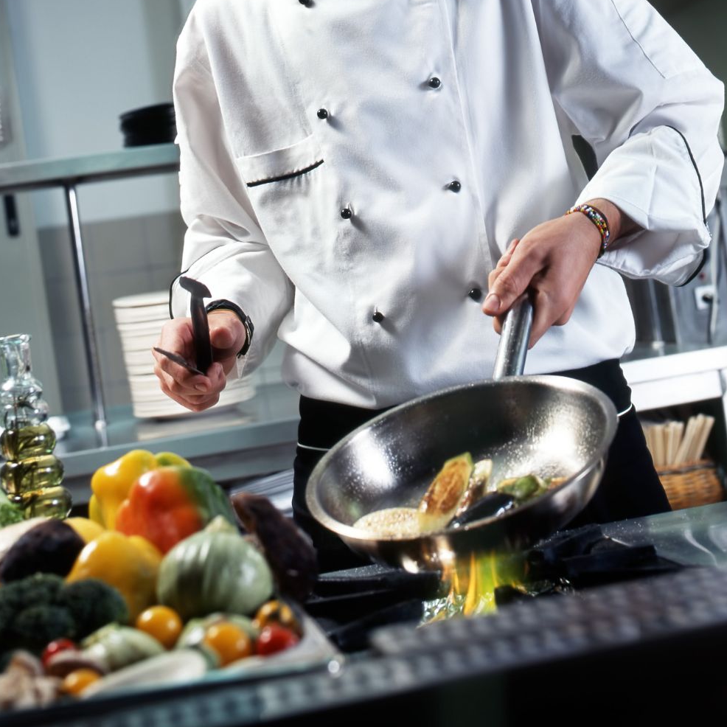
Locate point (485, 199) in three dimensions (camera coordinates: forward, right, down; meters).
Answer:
(1.25, 0.15, -0.20)

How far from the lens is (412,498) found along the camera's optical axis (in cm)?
92

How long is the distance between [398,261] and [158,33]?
242 cm

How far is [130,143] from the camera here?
2453mm

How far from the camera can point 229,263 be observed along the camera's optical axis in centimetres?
137

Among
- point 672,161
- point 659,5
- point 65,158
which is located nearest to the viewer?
point 672,161

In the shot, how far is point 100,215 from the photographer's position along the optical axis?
11.0 feet

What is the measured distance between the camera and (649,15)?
1208 mm

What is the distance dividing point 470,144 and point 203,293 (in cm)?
47

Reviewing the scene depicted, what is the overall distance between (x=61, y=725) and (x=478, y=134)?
96 centimetres

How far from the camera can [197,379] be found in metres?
1.10

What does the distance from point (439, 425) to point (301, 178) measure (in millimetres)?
509

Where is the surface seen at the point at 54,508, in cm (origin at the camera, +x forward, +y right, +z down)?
(108, -33, 15)

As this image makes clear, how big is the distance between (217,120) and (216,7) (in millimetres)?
155

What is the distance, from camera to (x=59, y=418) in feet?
8.25

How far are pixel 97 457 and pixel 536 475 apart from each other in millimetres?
1494

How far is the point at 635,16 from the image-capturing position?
1200 mm

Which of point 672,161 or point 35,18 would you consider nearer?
point 672,161

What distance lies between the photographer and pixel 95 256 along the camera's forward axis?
3.34 meters

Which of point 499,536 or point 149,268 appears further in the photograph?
point 149,268

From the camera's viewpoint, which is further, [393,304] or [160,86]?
[160,86]

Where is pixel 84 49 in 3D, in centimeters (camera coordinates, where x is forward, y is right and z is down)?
(331, -92, -104)

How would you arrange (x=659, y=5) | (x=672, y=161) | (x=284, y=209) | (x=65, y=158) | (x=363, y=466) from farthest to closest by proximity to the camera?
(x=659, y=5), (x=65, y=158), (x=284, y=209), (x=672, y=161), (x=363, y=466)
